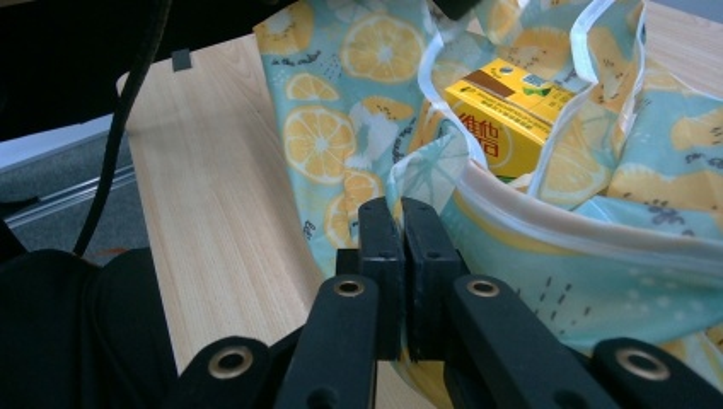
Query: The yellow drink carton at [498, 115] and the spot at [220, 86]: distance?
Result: ~32.7 centimetres
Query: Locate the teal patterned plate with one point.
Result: not in this picture
